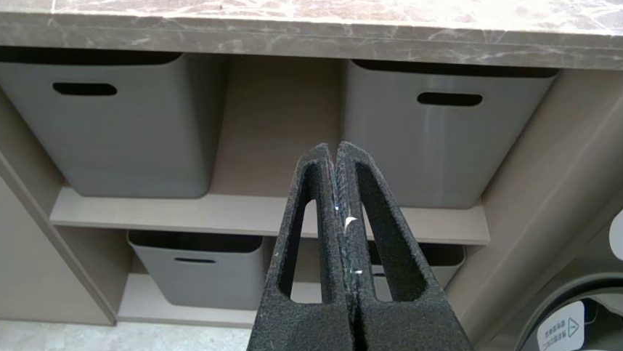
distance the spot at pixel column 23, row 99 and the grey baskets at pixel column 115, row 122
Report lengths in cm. 11.5 cm
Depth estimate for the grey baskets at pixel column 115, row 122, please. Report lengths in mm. 629 mm
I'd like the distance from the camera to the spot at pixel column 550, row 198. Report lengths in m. 0.609 m
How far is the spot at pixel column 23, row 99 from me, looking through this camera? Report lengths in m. 0.594 m
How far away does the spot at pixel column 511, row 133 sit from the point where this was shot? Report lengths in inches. 25.6 in
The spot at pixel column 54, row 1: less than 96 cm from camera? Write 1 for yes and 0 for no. 1
